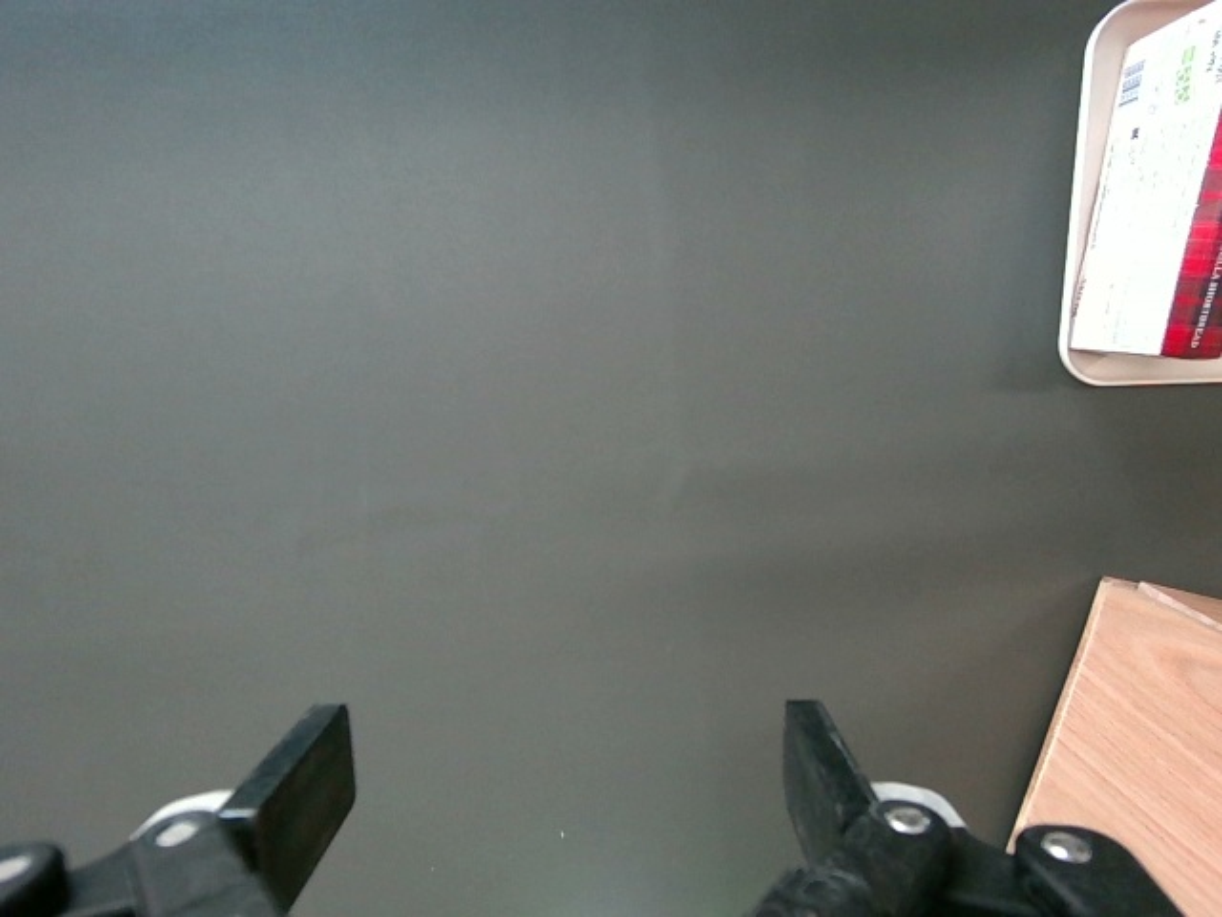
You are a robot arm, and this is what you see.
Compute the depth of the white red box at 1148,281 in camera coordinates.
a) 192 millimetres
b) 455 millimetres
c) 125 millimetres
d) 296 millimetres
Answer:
b) 455 millimetres
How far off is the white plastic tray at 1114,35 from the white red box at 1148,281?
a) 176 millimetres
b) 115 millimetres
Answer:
a) 176 millimetres
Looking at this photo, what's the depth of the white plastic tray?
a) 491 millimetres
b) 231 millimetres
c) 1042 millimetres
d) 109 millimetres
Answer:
a) 491 millimetres
